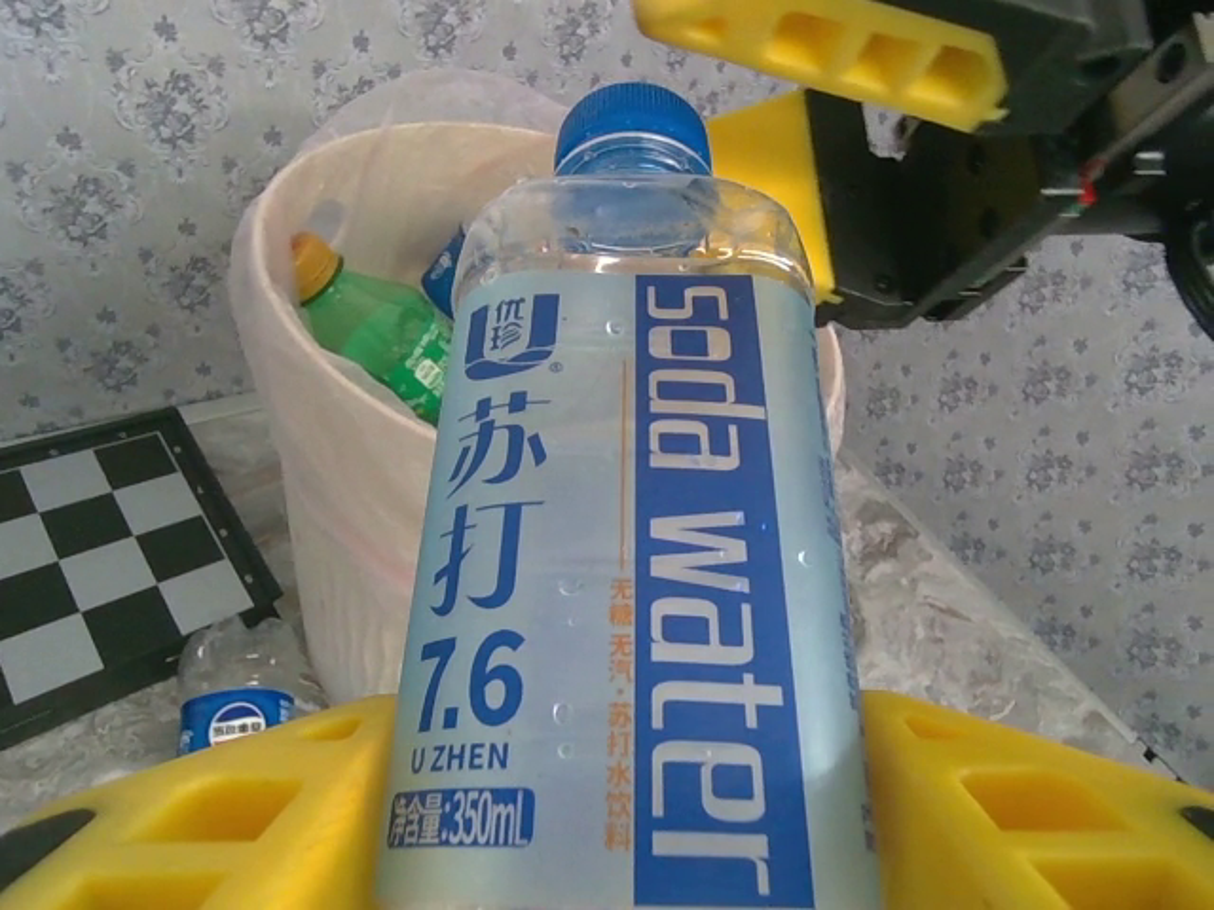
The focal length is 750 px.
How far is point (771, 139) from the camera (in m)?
0.192
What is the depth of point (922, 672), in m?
0.624
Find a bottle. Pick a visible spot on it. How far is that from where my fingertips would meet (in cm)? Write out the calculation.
Where the fingertips would meet: pixel (626, 736), depth ~ 9.3 cm
Bottle: pixel (630, 700), depth ~ 7.3 cm
Ahead = object depth - fingertip depth = 7.3 - 9.3 = -2.0 cm
Right of the fingertips ~ 0.0 cm
Down from the fingertips ~ -1.1 cm
Total distance = sqrt(ahead**2 + right**2 + down**2) = sqrt((-2.0)**2 + 0.0**2 + (-1.1)**2) = 2.3 cm
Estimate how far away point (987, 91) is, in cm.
11.7
